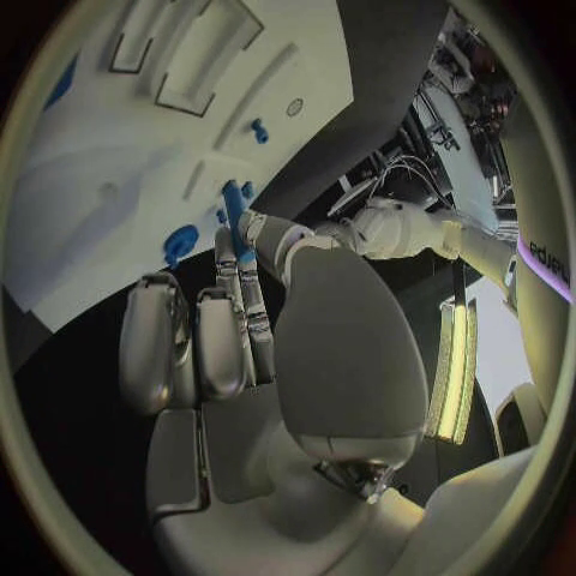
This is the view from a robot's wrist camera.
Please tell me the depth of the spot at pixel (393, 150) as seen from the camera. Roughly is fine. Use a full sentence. The camera is separated from the spot at pixel (393, 150) by 0.87 metres.
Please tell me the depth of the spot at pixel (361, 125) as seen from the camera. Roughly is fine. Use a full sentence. The camera is separated from the spot at pixel (361, 125) by 0.26 metres.
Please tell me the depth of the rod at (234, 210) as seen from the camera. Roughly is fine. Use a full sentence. The camera is separated from the rod at (234, 210) by 0.18 metres.
